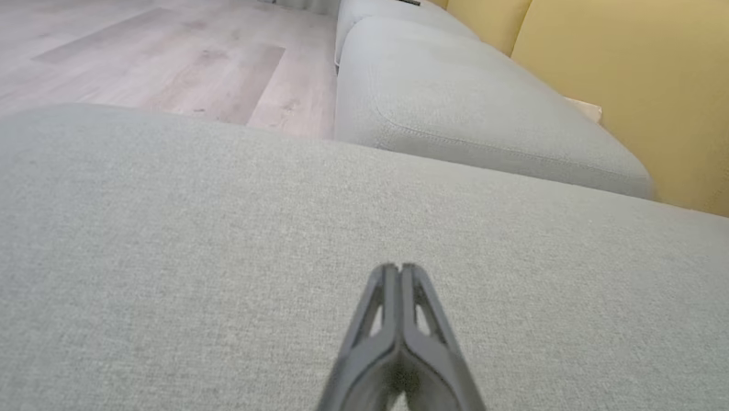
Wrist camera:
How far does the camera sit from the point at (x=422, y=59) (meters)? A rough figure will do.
1.02
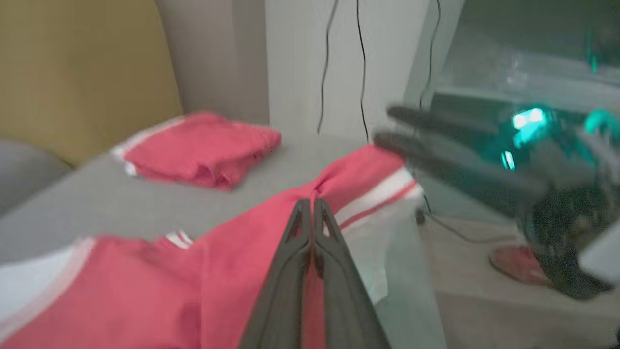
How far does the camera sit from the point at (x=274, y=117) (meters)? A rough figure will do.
0.97
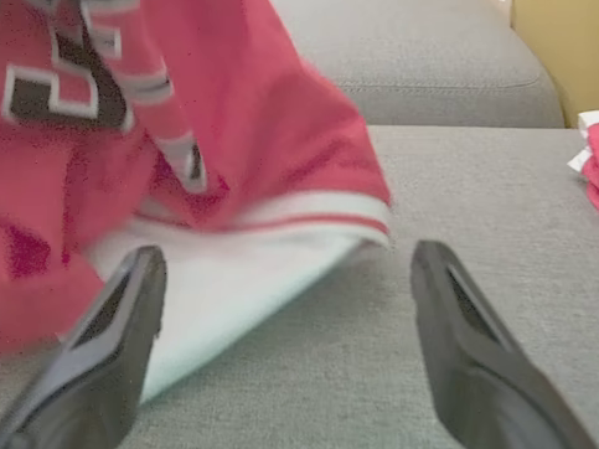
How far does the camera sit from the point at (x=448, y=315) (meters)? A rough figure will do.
0.09
